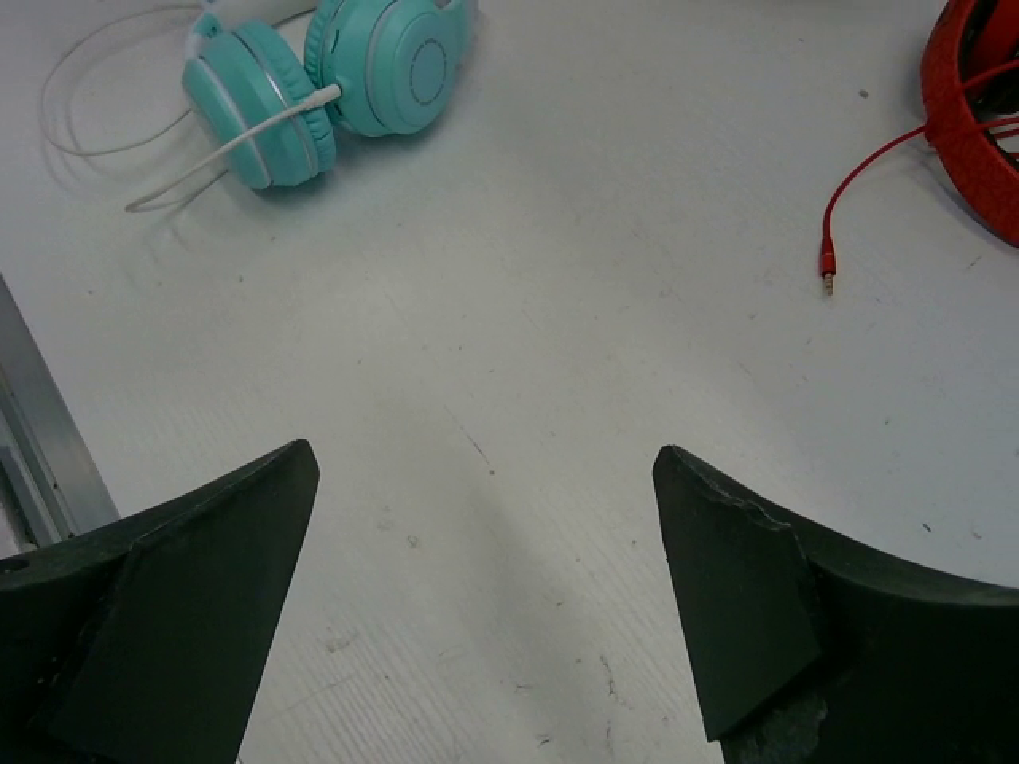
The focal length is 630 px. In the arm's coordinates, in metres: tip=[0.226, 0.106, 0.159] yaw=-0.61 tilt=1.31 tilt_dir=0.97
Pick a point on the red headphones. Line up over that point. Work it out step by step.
Red headphones: pixel (972, 64)
Where the gripper would land: (496, 561)
Offset right in the picture: about 0.251 m
Offset up in the picture: about 0.254 m
Picture right, in the arm's axes = (cos(yaw), sin(yaw)) = (cos(-0.61), sin(-0.61)) = (0.820, -0.573)
Picture up, in the arm's axes = (-sin(yaw), cos(yaw)) = (0.573, 0.820)
Move = offset right * picture right + offset up * picture up = 0.251 * (0.820, -0.573) + 0.254 * (0.573, 0.820) = (0.351, 0.064) m
Goal = tip + move = (0.226, 0.106) + (0.351, 0.064) = (0.577, 0.170) m
Distance to move = sqrt(0.351^2 + 0.064^2) = 0.357 m
Lined up to begin with (within 0.02 m)? 0.357 >= 0.02, so no
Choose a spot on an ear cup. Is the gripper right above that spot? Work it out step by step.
Ear cup: pixel (245, 75)
Where the gripper would land: (496, 561)
Offset right in the picture: about -0.123 m
Offset up in the picture: about 0.213 m
Picture right, in the arm's axes = (cos(yaw), sin(yaw)) = (cos(-0.61), sin(-0.61)) = (0.820, -0.573)
Picture up, in the arm's axes = (-sin(yaw), cos(yaw)) = (0.573, 0.820)
Move = offset right * picture right + offset up * picture up = -0.123 * (0.820, -0.573) + 0.213 * (0.573, 0.820) = (0.021, 0.245) m
Goal = tip + move = (0.226, 0.106) + (0.021, 0.245) = (0.247, 0.351) m
Distance to move = sqrt(0.021^2 + 0.245^2) = 0.246 m
Lined up (within 0.02 m)? 0.246 >= 0.02, so no
